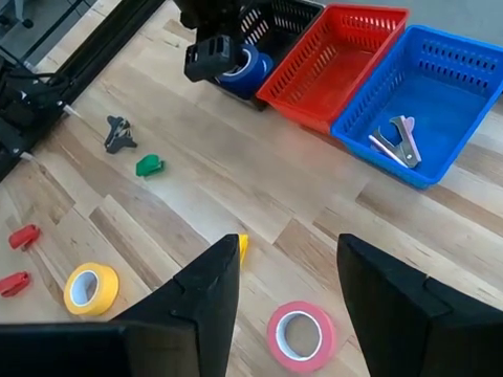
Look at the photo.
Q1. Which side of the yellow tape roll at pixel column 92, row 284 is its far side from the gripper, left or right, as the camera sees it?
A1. left

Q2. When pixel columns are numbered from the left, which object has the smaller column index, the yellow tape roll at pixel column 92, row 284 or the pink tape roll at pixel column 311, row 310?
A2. the yellow tape roll

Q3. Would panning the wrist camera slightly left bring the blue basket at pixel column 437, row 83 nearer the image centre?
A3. no

